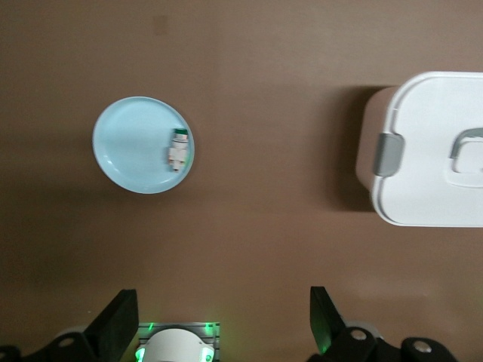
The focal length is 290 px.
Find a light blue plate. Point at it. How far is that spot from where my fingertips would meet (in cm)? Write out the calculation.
Where the fingertips would meet: pixel (225, 294), depth ≈ 16.4 cm
Light blue plate: pixel (134, 128), depth ≈ 55.0 cm
Ahead = object depth − fingertip depth = 55.0 − 16.4 = 38.6 cm
Right of the fingertips ≈ -19.5 cm
Down from the fingertips ≈ -16.7 cm
Total distance = √(ahead² + right² + down²) = √(38.6² + (-19.5)² + (-16.7)²) = 46.4 cm
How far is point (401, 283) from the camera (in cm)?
69.7
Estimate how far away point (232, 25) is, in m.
0.504
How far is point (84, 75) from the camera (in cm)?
51.7
